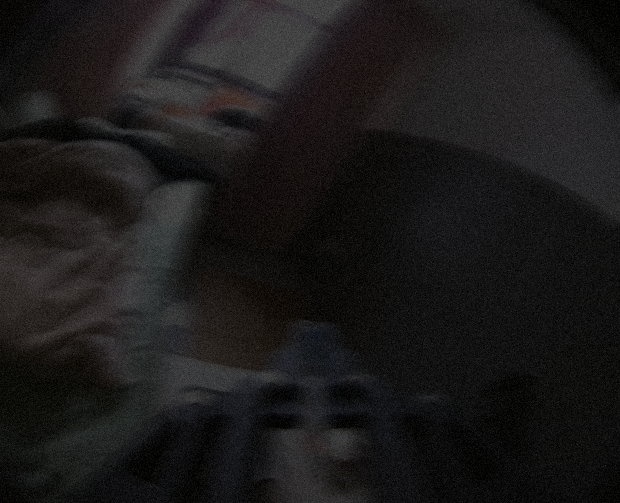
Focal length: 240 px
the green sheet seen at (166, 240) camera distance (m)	0.532
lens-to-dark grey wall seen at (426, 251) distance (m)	0.863
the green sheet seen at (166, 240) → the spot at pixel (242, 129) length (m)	1.204
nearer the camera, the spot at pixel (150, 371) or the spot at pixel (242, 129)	spot at pixel (150, 371)
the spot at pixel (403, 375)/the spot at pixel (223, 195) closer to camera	spot at pixel (403, 375)
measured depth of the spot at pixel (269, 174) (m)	1.388
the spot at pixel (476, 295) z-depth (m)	0.639
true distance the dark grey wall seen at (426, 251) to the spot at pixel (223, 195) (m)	1.179
